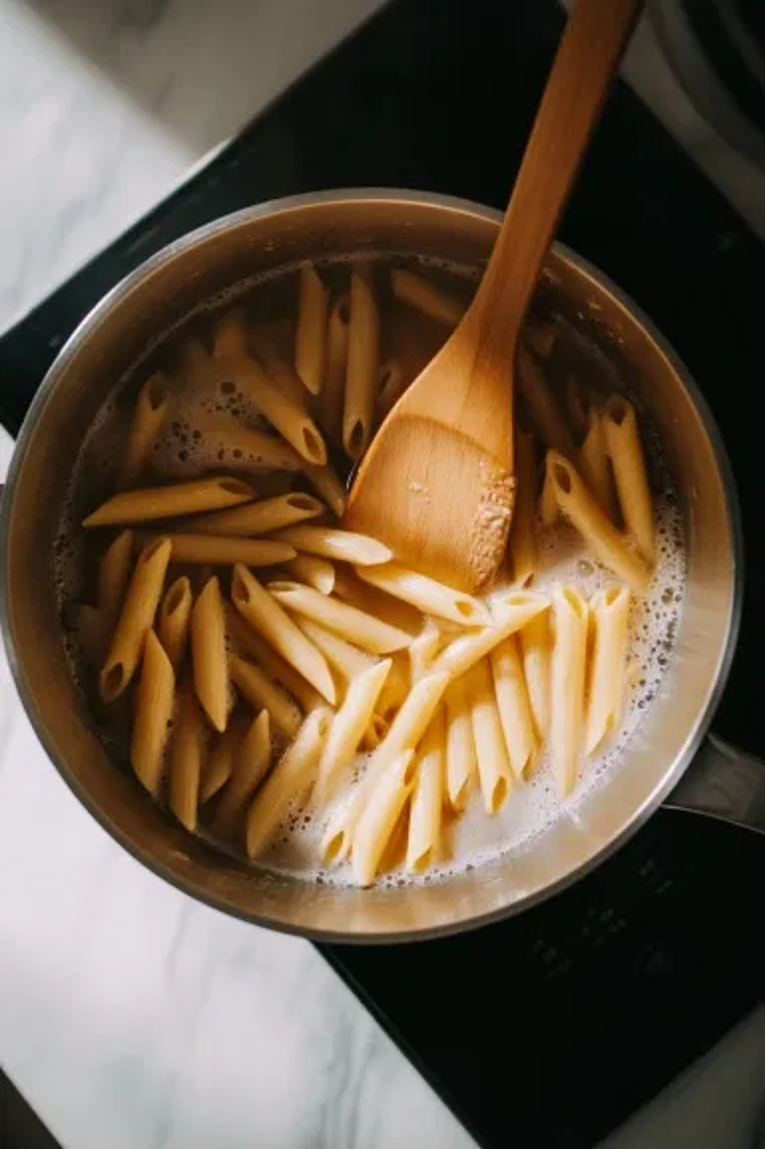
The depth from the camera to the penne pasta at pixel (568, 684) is 0.536 metres.
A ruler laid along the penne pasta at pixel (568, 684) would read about 0.052 metres.
